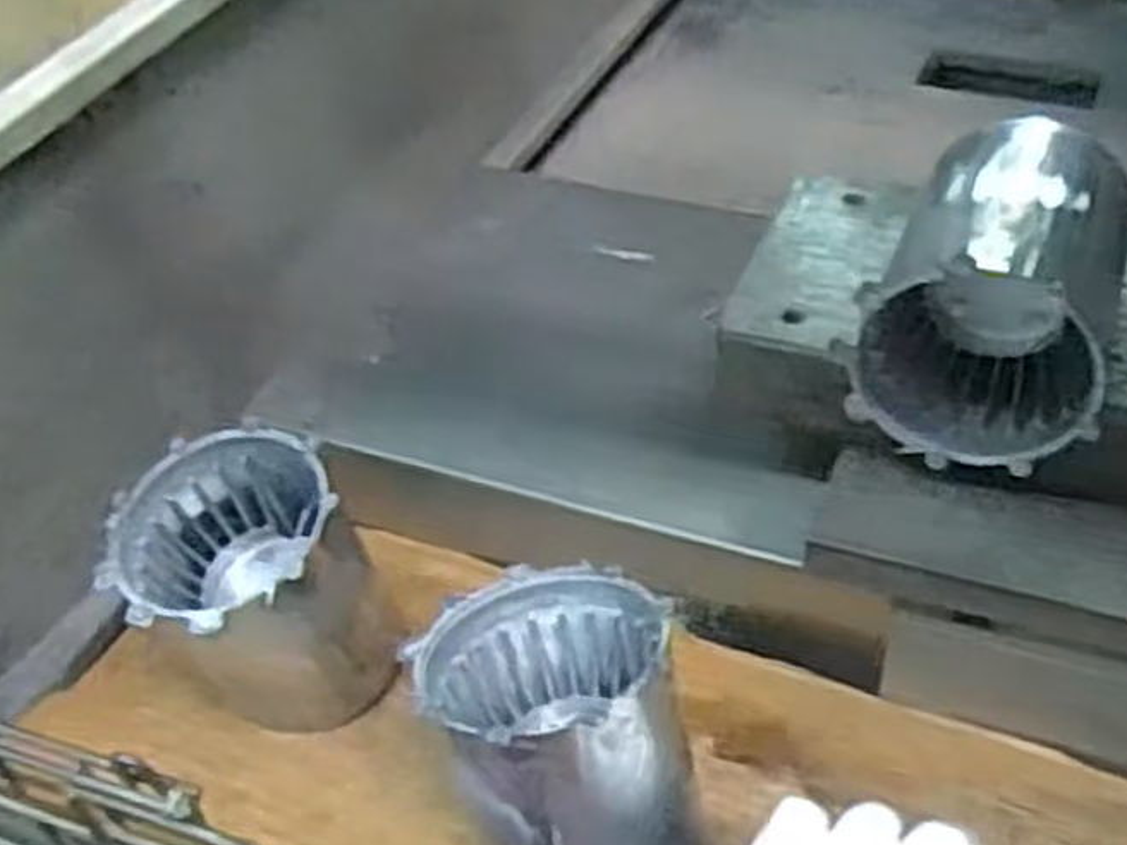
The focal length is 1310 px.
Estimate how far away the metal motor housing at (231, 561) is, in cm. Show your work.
Edge pixels: (182, 441), (327, 730)
Real size ≈ 14.2 cm
Size in the image = √((327 − 182)² + (730 − 441)²) = 323 px
Distance from the camera = focal length × real size / size in the image = 1310 × 14.2 / 323 = 57.6 cm
